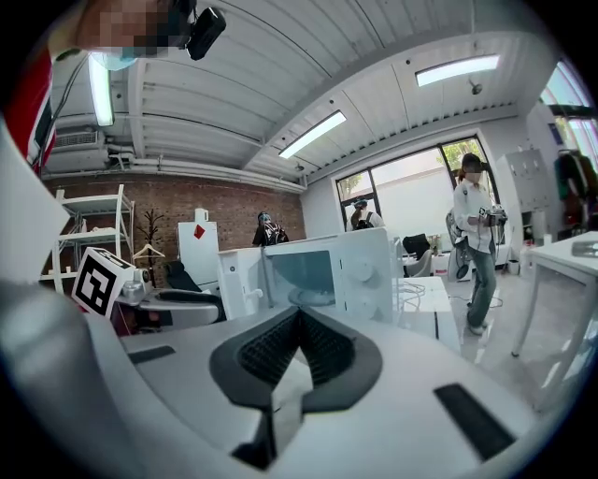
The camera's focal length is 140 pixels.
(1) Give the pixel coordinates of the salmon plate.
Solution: I can't answer that: there isn't a salmon plate in the photo.
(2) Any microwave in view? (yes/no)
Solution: yes
